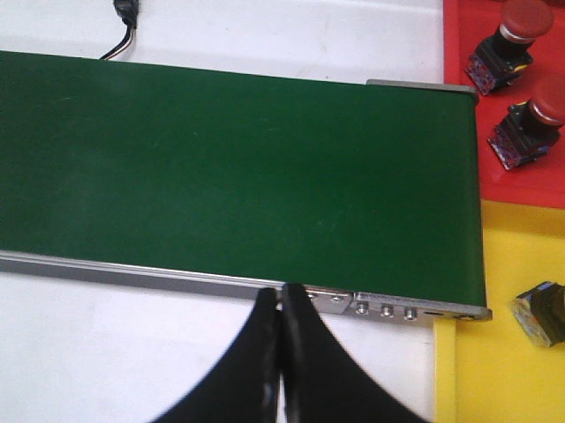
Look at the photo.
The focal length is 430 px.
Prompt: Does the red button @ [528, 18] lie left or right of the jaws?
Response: right

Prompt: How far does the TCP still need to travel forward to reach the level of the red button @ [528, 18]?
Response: 25.7 cm

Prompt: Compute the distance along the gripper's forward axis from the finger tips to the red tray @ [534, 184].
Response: 24.0 cm

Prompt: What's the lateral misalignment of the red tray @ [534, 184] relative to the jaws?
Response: 20.1 cm right

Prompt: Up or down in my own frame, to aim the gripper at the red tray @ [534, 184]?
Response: down

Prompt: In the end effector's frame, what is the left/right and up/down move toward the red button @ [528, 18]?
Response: 18.0 cm right, then 8.4 cm up

